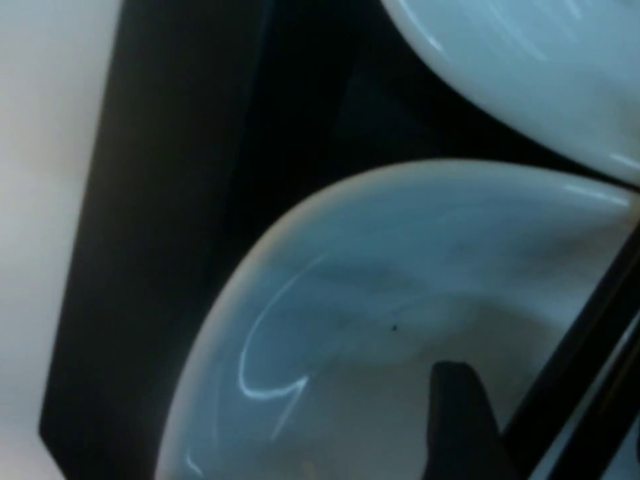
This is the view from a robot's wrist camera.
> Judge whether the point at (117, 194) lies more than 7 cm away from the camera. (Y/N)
Y
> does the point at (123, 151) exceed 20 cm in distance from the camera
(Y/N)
N
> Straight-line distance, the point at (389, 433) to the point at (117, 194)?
about 8.2 cm
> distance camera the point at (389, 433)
about 14.4 cm
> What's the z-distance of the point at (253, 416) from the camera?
about 13.8 cm
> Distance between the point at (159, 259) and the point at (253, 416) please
about 4.3 cm
